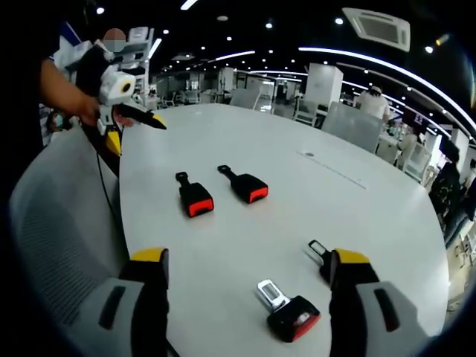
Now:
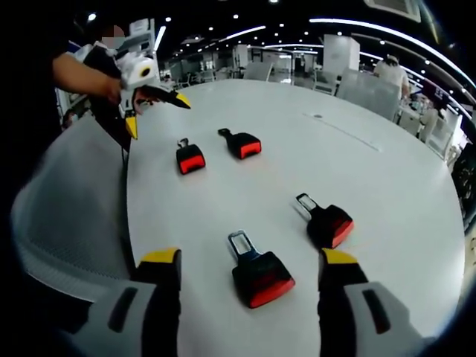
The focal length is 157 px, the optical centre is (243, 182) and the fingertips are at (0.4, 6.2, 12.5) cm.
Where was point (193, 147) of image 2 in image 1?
[199, 187]
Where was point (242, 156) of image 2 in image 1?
[250, 201]
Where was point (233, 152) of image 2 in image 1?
[239, 194]
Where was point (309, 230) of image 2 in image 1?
[322, 272]
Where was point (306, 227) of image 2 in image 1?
[319, 270]
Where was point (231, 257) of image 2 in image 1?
[262, 305]
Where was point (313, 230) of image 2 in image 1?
[328, 273]
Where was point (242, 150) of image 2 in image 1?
[251, 195]
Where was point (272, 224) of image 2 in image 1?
[290, 270]
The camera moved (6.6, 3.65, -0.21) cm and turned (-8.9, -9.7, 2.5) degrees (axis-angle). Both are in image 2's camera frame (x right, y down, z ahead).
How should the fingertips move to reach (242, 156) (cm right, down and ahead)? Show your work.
Same point in image 1: (250, 201)
Lens distortion: small
With the camera's turn undone = (250, 201) rotated by (8.9, 9.7, -2.5) degrees = (277, 176)
Shift in x = 277 - 242 = 35 px
Pixels from centre = 277 - 243 = 34 px
Depth = (focal length * move right - pixels from centre * move ahead) / shift = (157 * 6.6 - 34 * (-0.21)) / 35 = (1036.2 - (-7.14)) / 35 = 1043.34 / 35 = 29.8 cm
Right of the camera = (x - centre x) * depth / focal length = (242 - 243) * 29.8 / 157 = -0.2 cm
Down from the camera = (y - centre y) * depth / focal length = (156 - 182) * 29.8 / 157 = -4.9 cm
From the fingertips = (right, down, depth) - fingertips = (-0.2, -4.9, 29.8) - (0.4, 6.2, 12.5) = (-0.6, -11.1, 17.3) cm
Would closing now pinch that exact spot? no
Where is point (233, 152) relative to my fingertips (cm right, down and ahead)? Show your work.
Same point in image 1: (239, 194)
Lens distortion: small
With the camera's turn undone = (239, 194) rotated by (8.9, 9.7, -2.5) degrees = (266, 169)
Shift in x = 266 - 233 = 33 px
Pixels from centre = 266 - 243 = 23 px
Depth = (focal length * move right - pixels from centre * move ahead) / shift = (157 * 6.6 - 23 * (-0.21)) / 33 = (1036.2 - (-4.83)) / 33 = 1041.03 / 33 = 31.5 cm
Right of the camera = (x - centre x) * depth / focal length = (233 - 243) * 31.5 / 157 = -2.0 cm
Down from the camera = (y - centre y) * depth / focal length = (152 - 182) * 31.5 / 157 = -6.0 cm
From the fingertips = (right, down, depth) - fingertips = (-2.0, -6.0, 31.5) - (0.4, 6.2, 12.5) = (-2.4, -12.2, 19.0) cm
Would closing now pinch that exact spot? no
